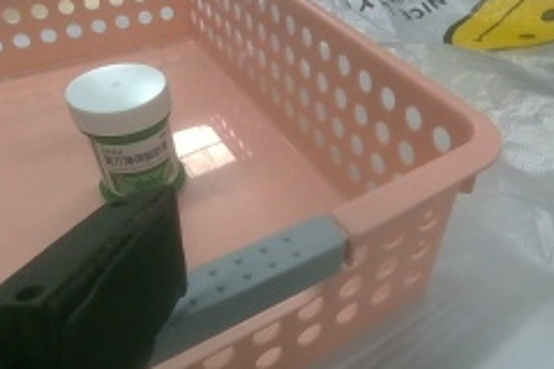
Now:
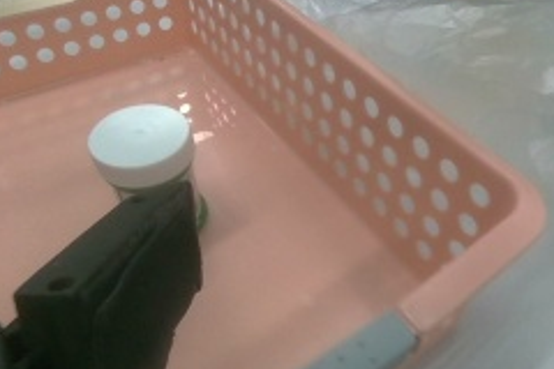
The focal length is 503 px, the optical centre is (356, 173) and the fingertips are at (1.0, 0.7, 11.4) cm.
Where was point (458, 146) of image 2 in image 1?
[421, 90]
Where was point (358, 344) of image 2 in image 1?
[284, 239]
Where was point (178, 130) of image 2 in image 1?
[155, 83]
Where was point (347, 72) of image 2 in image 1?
[322, 32]
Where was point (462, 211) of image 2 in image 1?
[426, 158]
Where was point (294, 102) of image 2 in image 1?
[278, 76]
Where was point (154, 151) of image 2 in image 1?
[128, 99]
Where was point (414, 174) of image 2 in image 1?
[382, 129]
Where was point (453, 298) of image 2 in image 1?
[390, 209]
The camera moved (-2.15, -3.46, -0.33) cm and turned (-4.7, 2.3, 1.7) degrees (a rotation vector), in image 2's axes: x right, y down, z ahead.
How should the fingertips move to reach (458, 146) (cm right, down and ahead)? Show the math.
Same point in image 1: (421, 90)
Lens distortion: small
Corrected for the turn = (421, 90) rotated by (4.7, -2.3, -1.7) degrees = (398, 46)
Parallax in y = 46 - 146 = -100 px
Pixels from centre = 46 - 173 = -127 px
Depth = (focal length * move down - pixels from centre * move ahead) / parallax = (503 * (-3.46) - (-127) * (-0.33)) / (-100) = (-1740.38 - 41.91) / (-100) = -1782.29 / (-100) = 17.8 cm
Right of the camera = (x - centre x) * depth / focal length = (458 - 356) * 17.8 / 503 = 3.6 cm
Down from the camera = (y - centre y) * depth / focal length = (146 - 173) * 17.8 / 503 = -1.0 cm
From the fingertips = (right, down, depth) - fingertips = (3.6, -1.0, 17.8) - (1.0, 0.7, 11.4) = (2.6, -1.7, 6.4) cm
Would closing now pinch that exact spot? no
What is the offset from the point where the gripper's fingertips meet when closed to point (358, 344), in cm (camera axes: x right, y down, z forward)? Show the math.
Same point in image 1: (284, 239)
Lens distortion: small
Corrected for the turn = (284, 239) rotated by (4.7, -2.3, -1.7) degrees = (265, 200)
Parallax in y = 200 - 344 = -144 px
Pixels from centre = 200 - 173 = 27 px
Depth = (focal length * move down - pixels from centre * move ahead) / parallax = (503 * (-3.46) - 27 * (-0.33)) / (-144) = (-1740.38 - (-8.91)) / (-144) = -1731.47 / (-144) = 12.0 cm
Right of the camera = (x - centre x) * depth / focal length = (358 - 356) * 12.0 / 503 = 0.0 cm
Down from the camera = (y - centre y) * depth / focal length = (344 - 173) * 12.0 / 503 = 4.1 cm
From the fingertips = (right, down, depth) - fingertips = (0.0, 4.1, 12.0) - (1.0, 0.7, 11.4) = (-1.0, 3.4, 0.6) cm
Would closing now pinch that exact spot? no
